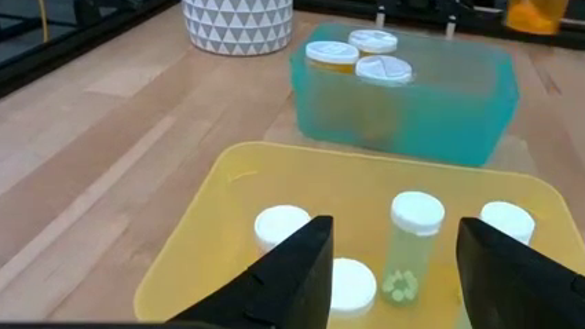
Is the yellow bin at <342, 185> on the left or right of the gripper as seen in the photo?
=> For the yellow bin at <342, 185>, it's left.
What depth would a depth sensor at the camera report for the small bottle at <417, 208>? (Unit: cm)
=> Its depth is about 22.8 centimetres.
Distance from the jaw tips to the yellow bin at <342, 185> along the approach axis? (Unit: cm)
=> 14.8 centimetres ahead.
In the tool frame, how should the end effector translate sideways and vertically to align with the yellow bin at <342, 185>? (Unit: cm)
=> It's 1.9 centimetres left and 4.7 centimetres down.
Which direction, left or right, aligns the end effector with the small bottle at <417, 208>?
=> Right.
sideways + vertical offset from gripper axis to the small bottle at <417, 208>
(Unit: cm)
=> Go 2.1 centimetres right and 4.4 centimetres down.
